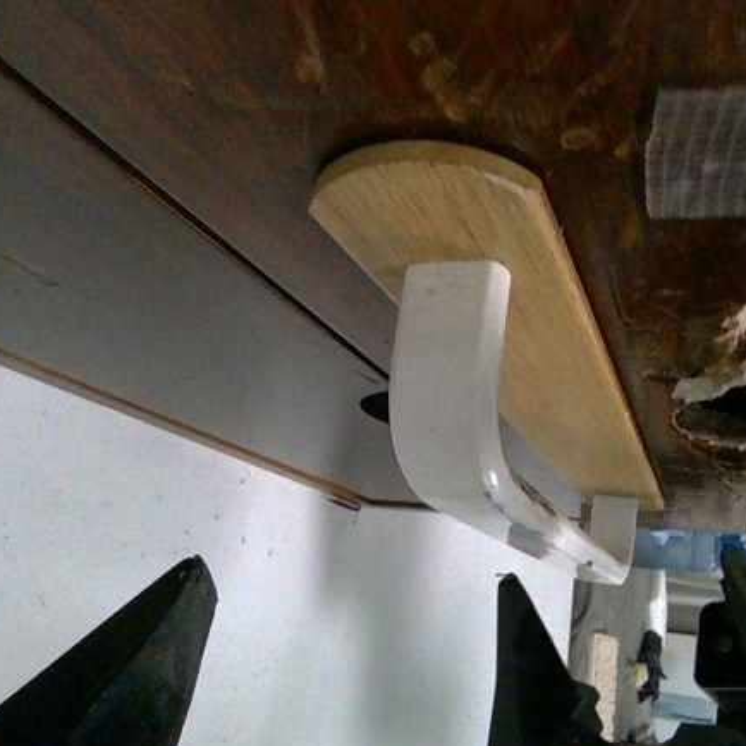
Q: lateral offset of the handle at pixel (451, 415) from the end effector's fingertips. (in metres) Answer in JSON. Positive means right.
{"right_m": -0.004}
